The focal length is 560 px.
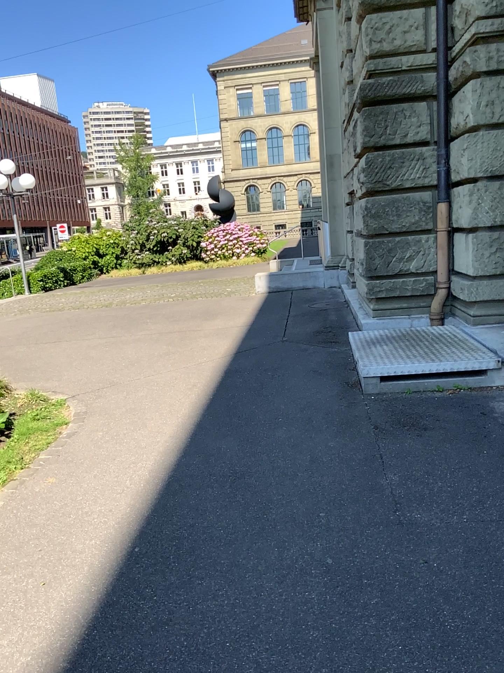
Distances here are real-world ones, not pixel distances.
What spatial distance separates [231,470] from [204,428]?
0.79m

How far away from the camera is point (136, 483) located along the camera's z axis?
11.2 ft

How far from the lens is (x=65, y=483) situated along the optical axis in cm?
351

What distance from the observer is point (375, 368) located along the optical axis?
478 cm

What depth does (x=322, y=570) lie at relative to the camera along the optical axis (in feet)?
7.97

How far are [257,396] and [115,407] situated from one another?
1244 millimetres

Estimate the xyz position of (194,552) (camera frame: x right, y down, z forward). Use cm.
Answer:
(-27, 106, 265)

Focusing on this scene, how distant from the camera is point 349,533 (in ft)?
8.81

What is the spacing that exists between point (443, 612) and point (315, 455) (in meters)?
1.54

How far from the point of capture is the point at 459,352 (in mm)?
4895

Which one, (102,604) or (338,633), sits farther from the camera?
(102,604)

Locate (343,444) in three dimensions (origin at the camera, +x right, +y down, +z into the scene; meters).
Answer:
(0.62, 0.76, 3.70)

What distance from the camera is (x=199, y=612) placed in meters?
2.24

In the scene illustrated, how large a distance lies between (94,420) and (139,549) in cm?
205

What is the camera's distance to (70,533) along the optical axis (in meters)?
2.93

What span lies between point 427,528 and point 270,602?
88cm

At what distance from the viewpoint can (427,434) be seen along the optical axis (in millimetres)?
3734

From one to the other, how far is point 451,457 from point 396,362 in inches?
62.0

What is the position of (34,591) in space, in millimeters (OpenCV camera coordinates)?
(-970, 1173, 2494)
